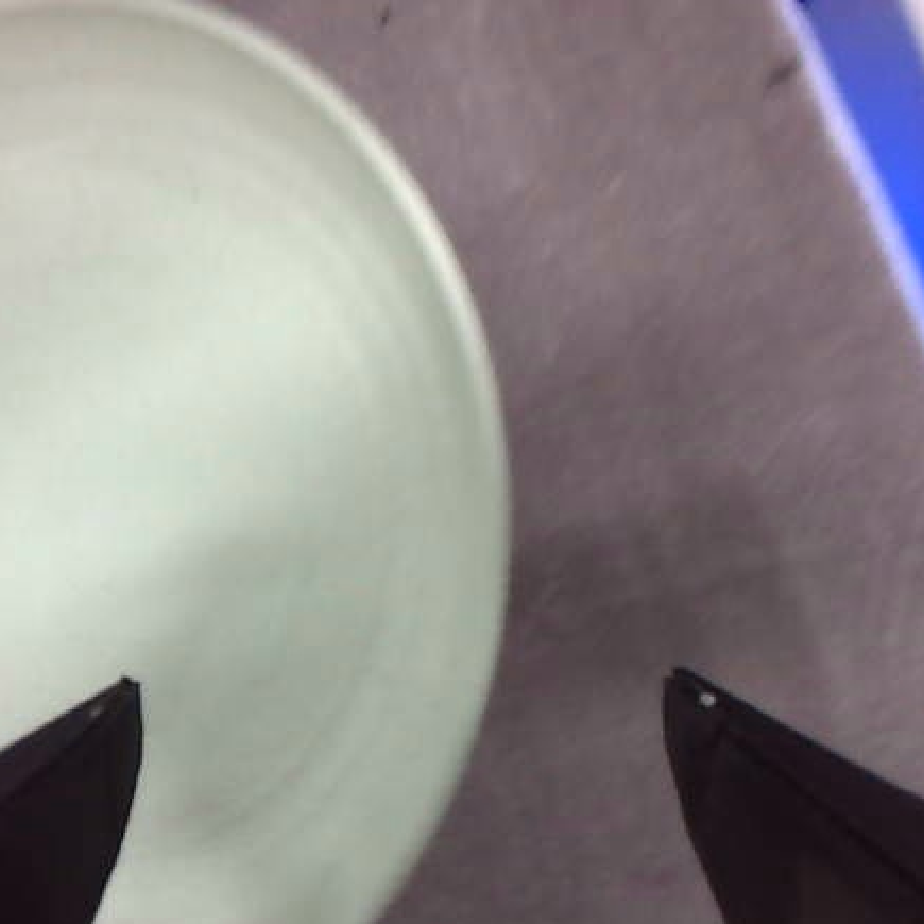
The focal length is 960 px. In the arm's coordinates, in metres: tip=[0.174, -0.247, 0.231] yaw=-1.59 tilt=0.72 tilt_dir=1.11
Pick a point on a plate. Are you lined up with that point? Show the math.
Plate: at (130, 402)
Where the gripper would land if lowered straight down: (498, 672)
Offset right in the picture ≈ -0.076 m
Offset up in the picture ≈ 0.044 m
Picture right, in the arm's axes = (cos(yaw), sin(yaw)) = (cos(-1.59), sin(-1.59)) = (-0.019, -1.000)
Picture up, in the arm's axes = (-sin(yaw), cos(yaw)) = (1.000, -0.019)
Move = offset right · picture right + offset up · picture up = -0.076 · (-0.019, -1.000) + 0.044 · (1.000, -0.019) = (0.045, 0.075) m
Goal = tip + move = (0.174, -0.247) + (0.045, 0.075) = (0.219, -0.172) m
Length of the move = √(0.045² + 0.075²) = 0.087 m
Lined up (within 0.02 m)? 0.087 ≥ 0.02, so no
